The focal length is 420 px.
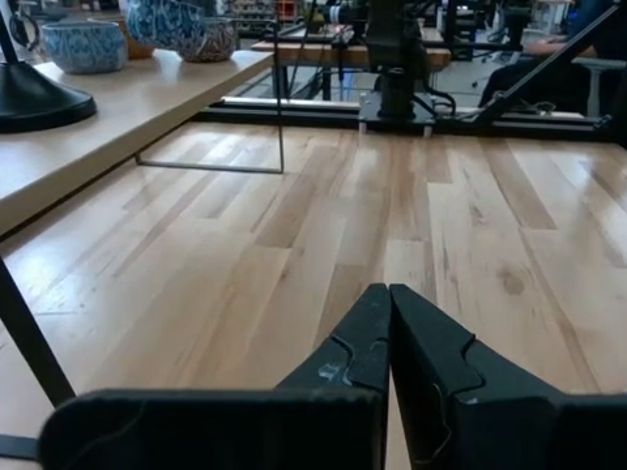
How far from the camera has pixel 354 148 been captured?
2.130 ft

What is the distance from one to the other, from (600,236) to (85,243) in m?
0.513

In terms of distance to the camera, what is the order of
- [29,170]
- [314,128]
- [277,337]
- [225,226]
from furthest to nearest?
[314,128]
[225,226]
[277,337]
[29,170]

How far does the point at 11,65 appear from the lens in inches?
9.99

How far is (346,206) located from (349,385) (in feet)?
1.395

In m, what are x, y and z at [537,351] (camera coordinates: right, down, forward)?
(0.155, 0.081, 0.279)

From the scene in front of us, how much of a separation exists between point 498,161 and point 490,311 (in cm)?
34.8

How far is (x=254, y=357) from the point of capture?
0.291m

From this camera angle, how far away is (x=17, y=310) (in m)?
0.173

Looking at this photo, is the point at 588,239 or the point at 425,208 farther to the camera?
the point at 425,208

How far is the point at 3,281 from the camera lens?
0.166 metres

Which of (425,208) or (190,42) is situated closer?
(190,42)

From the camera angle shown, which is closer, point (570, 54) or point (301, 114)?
point (570, 54)

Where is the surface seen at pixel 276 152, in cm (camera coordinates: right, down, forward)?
(-5.4, -12.4, 64.2)

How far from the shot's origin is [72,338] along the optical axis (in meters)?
0.315

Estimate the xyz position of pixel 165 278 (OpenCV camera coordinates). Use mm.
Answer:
(-125, 37, 373)

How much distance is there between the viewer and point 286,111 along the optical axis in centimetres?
77.6

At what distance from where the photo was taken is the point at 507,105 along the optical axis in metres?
0.666

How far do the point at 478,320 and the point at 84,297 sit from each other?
0.313m

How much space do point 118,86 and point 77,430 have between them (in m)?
0.357

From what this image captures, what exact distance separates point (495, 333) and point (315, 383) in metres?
0.274

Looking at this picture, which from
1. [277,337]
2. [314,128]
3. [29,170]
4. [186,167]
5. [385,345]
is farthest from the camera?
[314,128]

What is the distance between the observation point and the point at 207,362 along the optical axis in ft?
0.947
